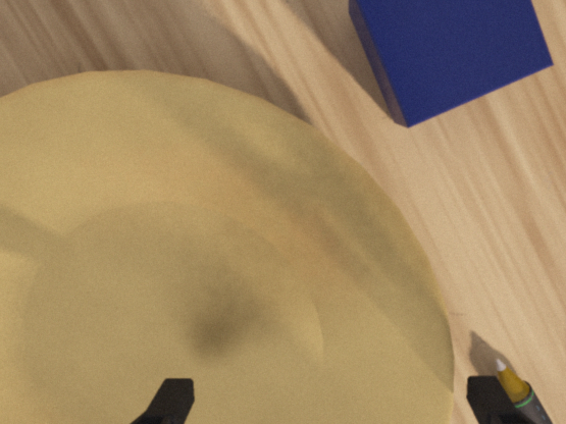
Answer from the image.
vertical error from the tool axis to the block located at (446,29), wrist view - 11cm up
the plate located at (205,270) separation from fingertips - 6cm
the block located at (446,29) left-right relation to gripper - right
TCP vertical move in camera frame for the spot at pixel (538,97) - up
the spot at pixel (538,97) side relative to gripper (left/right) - right
